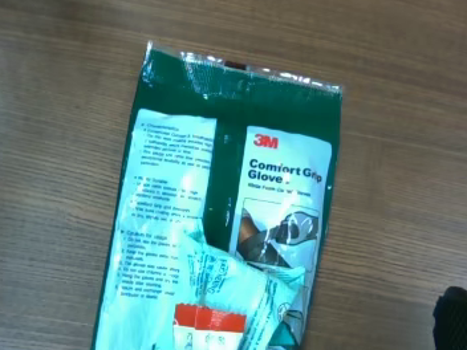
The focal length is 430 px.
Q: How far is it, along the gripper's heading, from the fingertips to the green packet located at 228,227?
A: 149 mm
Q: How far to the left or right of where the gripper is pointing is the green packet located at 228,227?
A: 5 mm to the right
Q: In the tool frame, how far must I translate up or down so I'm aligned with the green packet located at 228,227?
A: 80 mm down
